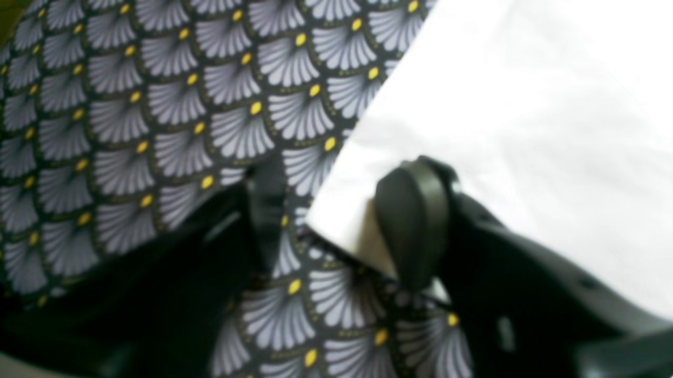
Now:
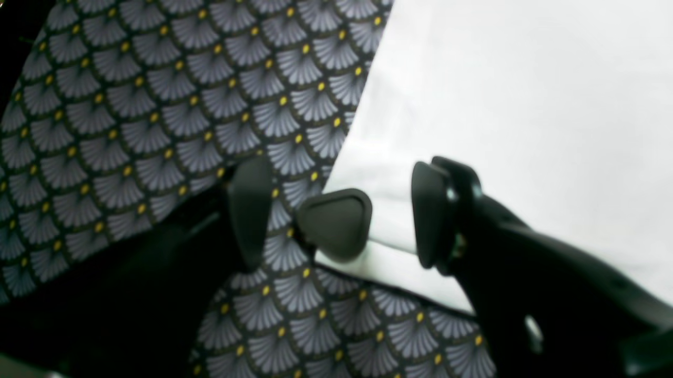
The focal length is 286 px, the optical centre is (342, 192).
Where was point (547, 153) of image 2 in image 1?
out of view
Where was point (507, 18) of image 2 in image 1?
out of view
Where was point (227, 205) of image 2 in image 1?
on the gripper
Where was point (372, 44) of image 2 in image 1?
out of view
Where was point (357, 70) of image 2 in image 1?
out of view
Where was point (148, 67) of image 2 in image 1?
out of view
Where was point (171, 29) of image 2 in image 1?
out of view
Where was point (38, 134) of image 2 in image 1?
out of view
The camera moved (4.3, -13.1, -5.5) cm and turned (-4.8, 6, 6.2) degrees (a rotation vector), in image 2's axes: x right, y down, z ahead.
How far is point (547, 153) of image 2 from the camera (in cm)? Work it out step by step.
Same point in image 1: out of view, so can't triangulate
Depth by eye ≈ 19.4 cm
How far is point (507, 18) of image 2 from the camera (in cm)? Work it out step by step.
Same point in image 1: out of view, so can't triangulate
Depth by eye ≈ 20.2 cm
